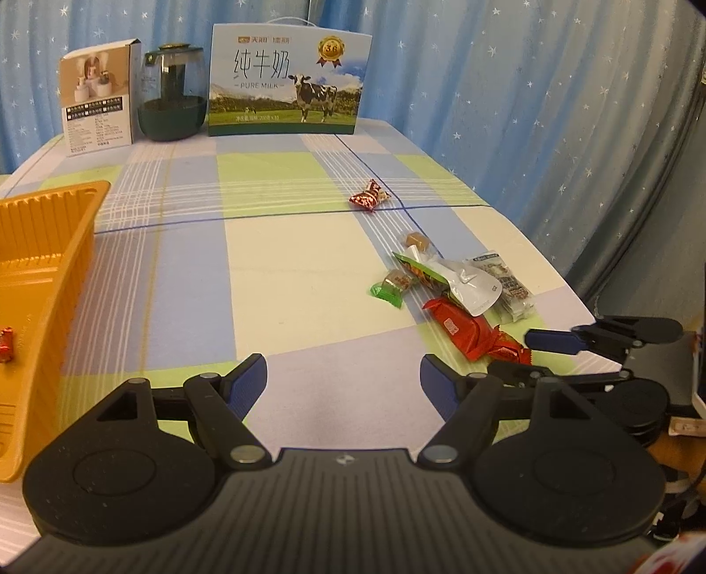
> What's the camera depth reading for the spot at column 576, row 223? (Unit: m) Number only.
0.90
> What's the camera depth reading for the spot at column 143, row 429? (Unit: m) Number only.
0.06
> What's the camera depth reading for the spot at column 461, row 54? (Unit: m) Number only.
0.64
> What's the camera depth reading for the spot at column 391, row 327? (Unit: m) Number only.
0.27
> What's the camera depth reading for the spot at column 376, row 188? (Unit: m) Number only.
0.40
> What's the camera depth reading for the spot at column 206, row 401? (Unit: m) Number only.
0.08
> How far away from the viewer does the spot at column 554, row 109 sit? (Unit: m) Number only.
0.74
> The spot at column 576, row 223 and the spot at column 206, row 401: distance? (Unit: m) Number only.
1.18
